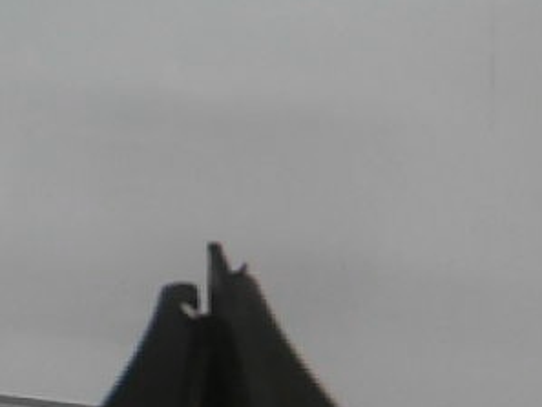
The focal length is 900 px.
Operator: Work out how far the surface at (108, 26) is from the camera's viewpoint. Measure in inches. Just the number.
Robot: 13
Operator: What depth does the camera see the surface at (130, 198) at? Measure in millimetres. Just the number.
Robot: 355
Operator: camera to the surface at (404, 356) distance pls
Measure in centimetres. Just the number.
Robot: 36
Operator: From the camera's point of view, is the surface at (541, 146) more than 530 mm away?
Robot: No.
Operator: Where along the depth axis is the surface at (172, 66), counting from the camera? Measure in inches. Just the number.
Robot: 14
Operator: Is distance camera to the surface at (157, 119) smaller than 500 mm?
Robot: Yes.
